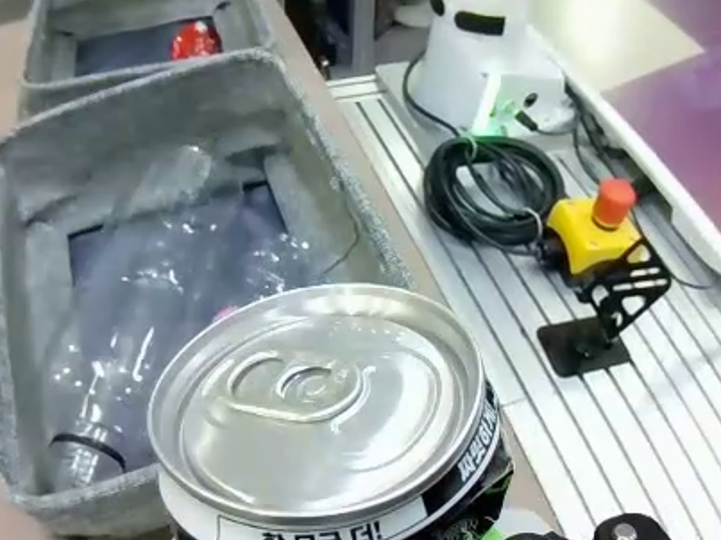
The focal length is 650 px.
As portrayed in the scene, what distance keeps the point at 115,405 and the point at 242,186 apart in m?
0.223

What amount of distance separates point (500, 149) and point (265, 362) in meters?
0.676

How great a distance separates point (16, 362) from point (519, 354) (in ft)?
1.435

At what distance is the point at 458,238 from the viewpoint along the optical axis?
68.9 cm

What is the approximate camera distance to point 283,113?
45.8cm

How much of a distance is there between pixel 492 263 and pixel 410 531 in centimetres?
59.6

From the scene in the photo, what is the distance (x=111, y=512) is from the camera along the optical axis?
258 mm

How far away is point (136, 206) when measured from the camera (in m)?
0.474

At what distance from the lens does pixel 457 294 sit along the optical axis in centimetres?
63.7

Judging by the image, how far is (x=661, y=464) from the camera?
1.716ft

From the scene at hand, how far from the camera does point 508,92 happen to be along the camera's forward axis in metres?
0.743

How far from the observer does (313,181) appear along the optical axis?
0.442 m

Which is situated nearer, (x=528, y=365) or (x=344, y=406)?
(x=344, y=406)

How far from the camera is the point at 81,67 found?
2.058 feet

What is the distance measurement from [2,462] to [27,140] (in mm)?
246

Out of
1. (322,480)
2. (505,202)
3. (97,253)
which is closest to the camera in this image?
(322,480)

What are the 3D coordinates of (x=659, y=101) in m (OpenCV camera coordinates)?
(0.390, -0.223, 0.768)

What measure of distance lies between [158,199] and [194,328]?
127 mm

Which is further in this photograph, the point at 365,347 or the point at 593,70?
the point at 593,70

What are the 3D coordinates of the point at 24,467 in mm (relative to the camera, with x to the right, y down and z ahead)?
(-159, 93, 269)

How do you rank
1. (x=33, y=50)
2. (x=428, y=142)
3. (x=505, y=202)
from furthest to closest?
(x=428, y=142) > (x=505, y=202) > (x=33, y=50)

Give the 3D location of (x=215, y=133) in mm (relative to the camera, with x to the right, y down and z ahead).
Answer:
(-109, -105, 479)

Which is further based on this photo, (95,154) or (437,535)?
(95,154)
